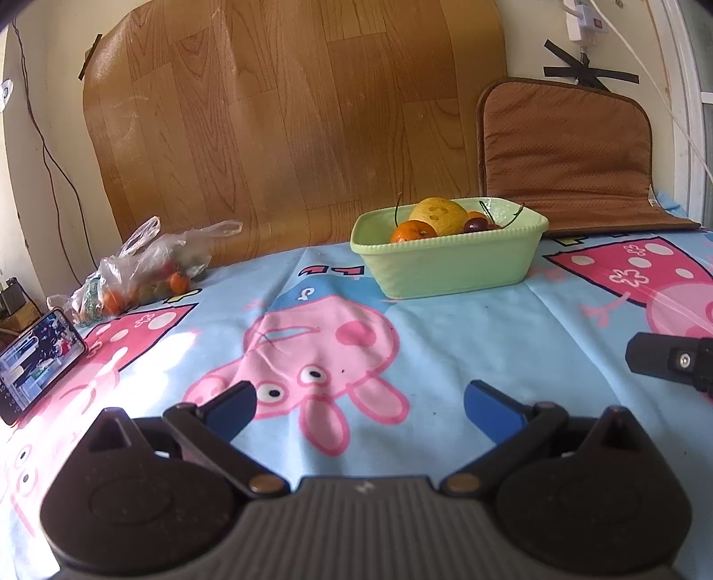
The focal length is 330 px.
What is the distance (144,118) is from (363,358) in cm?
58.3

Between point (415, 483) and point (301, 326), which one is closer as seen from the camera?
point (415, 483)

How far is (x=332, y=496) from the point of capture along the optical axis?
0.054m

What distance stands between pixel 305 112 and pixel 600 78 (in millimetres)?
523

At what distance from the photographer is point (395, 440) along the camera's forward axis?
0.509 feet

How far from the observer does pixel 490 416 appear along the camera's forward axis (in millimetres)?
114

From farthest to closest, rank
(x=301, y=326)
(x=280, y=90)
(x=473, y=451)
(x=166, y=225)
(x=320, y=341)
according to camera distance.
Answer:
1. (x=166, y=225)
2. (x=280, y=90)
3. (x=301, y=326)
4. (x=320, y=341)
5. (x=473, y=451)

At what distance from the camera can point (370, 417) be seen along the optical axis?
0.171m

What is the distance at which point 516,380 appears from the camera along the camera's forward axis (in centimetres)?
17.2

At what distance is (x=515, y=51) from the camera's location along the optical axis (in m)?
0.373

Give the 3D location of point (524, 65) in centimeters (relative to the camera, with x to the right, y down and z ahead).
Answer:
(25.6, -38.7, 38.4)

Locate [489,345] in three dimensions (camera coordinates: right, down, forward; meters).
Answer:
(0.081, 0.025, 0.205)

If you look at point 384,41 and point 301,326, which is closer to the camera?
point 301,326

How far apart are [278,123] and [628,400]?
535 millimetres

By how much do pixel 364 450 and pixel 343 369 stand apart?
6.8 cm

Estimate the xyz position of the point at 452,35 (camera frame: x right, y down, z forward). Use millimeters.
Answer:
(128, -398, 354)

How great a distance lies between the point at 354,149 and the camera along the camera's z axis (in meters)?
0.470

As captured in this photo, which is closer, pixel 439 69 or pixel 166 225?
pixel 439 69

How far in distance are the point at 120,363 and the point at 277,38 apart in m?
0.494

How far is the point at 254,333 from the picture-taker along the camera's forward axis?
0.273 metres

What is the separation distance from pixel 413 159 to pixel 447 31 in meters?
0.221

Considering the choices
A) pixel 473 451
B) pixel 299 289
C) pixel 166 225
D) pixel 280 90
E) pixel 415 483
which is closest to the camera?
pixel 415 483

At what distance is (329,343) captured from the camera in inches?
9.50
